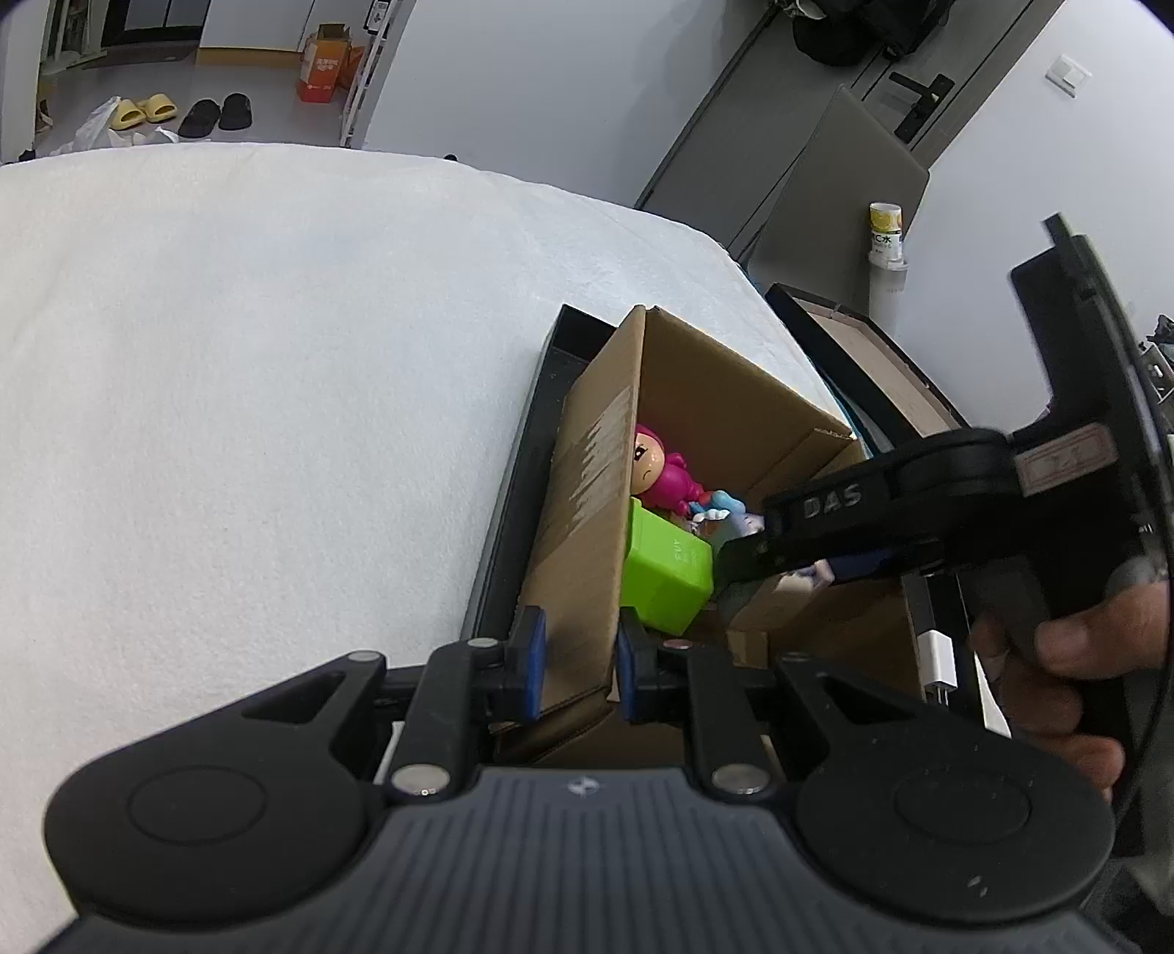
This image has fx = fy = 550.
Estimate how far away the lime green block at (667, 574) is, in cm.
24.7
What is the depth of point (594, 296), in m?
0.458
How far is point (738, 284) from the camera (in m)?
0.624
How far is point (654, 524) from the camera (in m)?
0.237
